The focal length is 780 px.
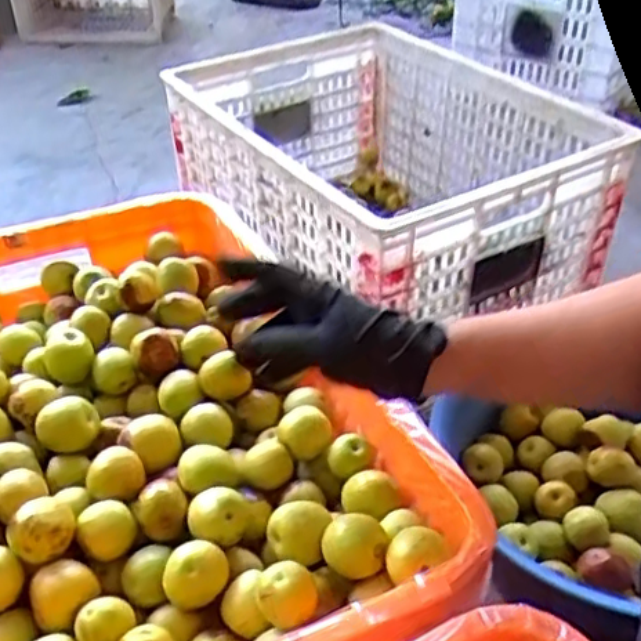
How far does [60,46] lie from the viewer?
81.16 inches

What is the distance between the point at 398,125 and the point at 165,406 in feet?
2.69

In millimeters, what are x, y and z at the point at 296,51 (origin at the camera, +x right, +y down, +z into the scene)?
(-37, -409, 1199)

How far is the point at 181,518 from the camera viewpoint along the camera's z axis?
1.743 ft

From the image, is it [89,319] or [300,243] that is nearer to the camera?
[89,319]

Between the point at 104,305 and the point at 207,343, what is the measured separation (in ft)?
0.38

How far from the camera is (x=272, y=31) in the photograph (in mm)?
2371

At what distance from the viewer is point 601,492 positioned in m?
0.74

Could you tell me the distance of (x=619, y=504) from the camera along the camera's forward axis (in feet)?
2.36

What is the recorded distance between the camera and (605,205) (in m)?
0.95

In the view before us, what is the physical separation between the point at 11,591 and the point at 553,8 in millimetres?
1487

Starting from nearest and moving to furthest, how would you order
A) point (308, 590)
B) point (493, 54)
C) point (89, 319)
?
point (308, 590)
point (89, 319)
point (493, 54)

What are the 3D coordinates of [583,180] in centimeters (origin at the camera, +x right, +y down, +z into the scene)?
(29.8, -15.9, 89.6)

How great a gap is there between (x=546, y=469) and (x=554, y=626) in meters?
0.36

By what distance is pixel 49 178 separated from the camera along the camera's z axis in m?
1.41

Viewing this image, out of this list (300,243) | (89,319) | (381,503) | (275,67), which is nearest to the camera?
(381,503)

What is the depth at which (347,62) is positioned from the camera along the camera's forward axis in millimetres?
1255

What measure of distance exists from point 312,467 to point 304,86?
0.81m

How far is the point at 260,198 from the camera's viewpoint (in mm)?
967

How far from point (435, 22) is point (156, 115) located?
0.93 m

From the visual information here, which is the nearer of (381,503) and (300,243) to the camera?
(381,503)

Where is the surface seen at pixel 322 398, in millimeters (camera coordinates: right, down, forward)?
(2, 62, 619)

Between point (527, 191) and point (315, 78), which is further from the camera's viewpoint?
point (315, 78)
